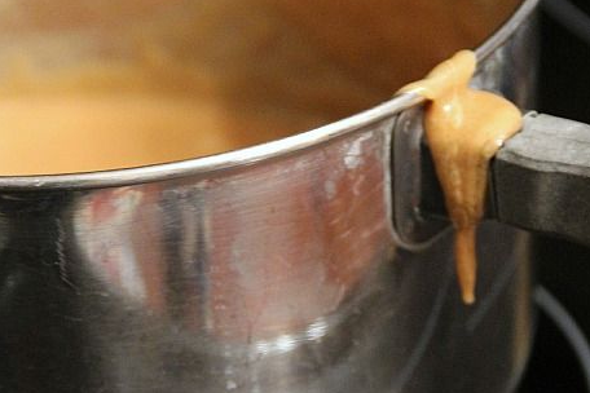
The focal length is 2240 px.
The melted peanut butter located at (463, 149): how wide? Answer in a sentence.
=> The width of the melted peanut butter located at (463, 149) is 2 cm.
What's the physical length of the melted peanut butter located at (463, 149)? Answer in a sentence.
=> At full length, the melted peanut butter located at (463, 149) measures close to 5 cm.
